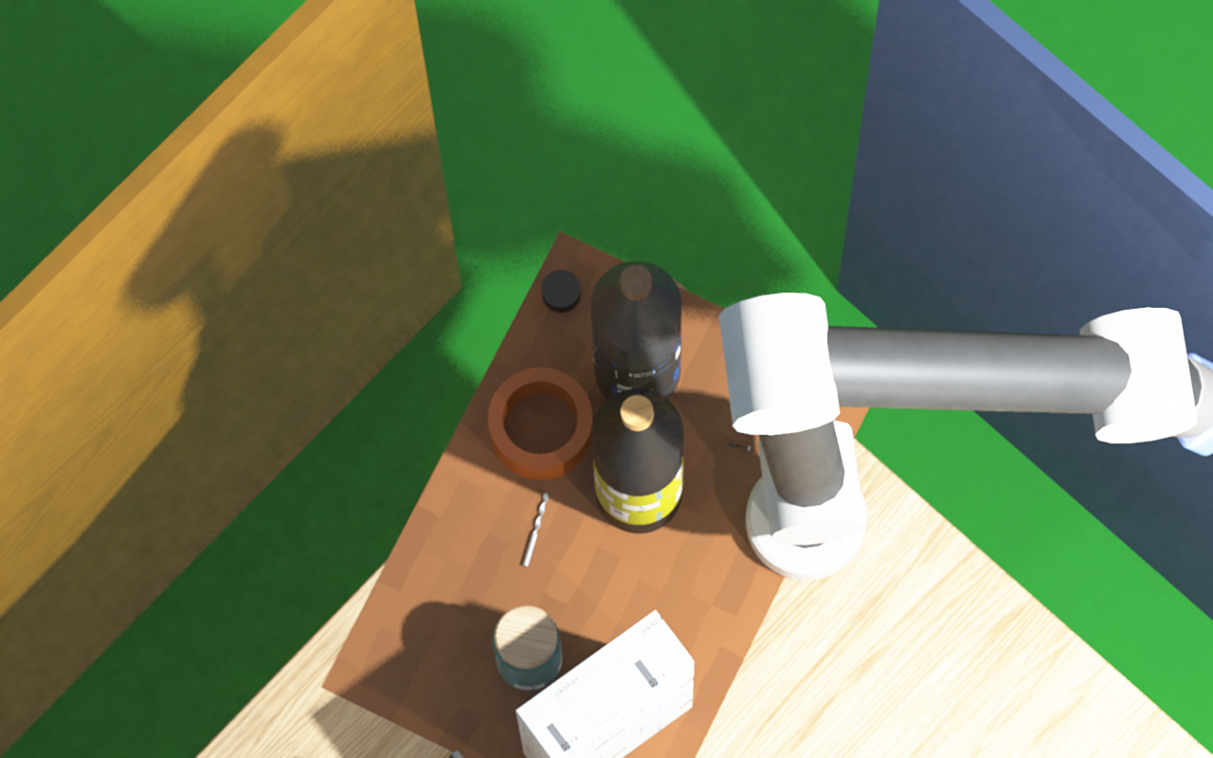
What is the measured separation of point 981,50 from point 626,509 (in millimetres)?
571

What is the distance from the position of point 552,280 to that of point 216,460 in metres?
0.758

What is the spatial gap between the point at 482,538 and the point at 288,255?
0.483m

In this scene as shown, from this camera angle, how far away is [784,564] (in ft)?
13.014

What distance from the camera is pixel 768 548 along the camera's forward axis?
3.971m

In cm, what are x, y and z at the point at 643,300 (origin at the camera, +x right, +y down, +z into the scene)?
(3.6, -7.4, 377.8)

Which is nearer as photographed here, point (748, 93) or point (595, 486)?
point (595, 486)

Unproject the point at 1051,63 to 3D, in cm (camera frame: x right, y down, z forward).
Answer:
(42.9, -30.4, 383.3)

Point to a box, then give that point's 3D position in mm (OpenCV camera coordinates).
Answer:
[611,697], at (5, 300, 3737)

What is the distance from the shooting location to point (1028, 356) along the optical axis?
3511 mm

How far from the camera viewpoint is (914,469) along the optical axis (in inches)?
194.23

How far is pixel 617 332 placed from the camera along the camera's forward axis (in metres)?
3.814

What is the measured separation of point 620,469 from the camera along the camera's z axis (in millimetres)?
3786

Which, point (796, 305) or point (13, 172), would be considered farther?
point (13, 172)

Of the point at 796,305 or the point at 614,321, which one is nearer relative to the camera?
the point at 796,305

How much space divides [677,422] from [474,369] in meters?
1.207

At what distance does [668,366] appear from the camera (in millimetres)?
3932

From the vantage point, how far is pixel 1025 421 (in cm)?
481.2
